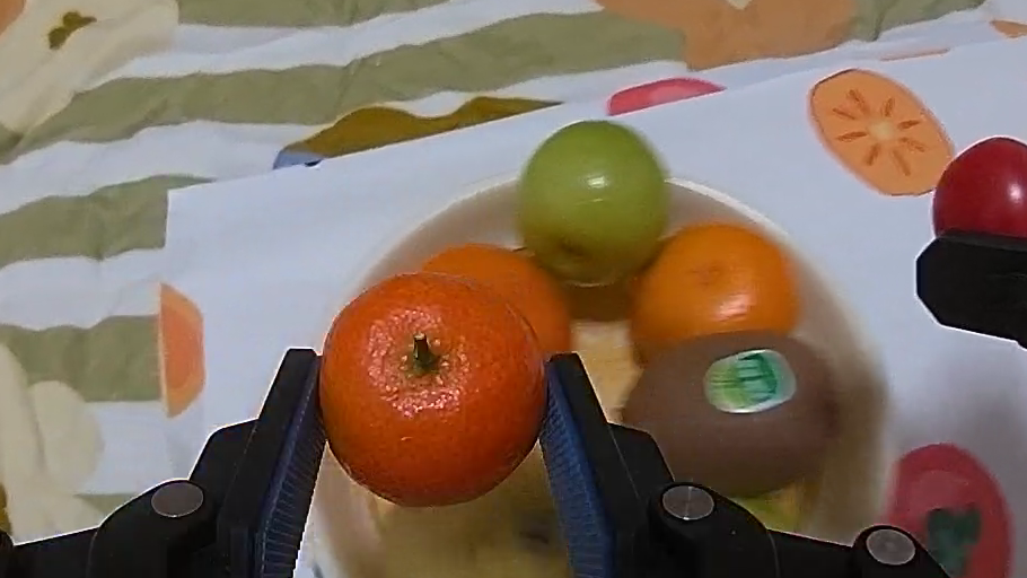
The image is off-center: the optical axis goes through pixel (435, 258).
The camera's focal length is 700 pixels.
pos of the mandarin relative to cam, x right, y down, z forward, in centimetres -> [0.0, 2.9, 9.9]
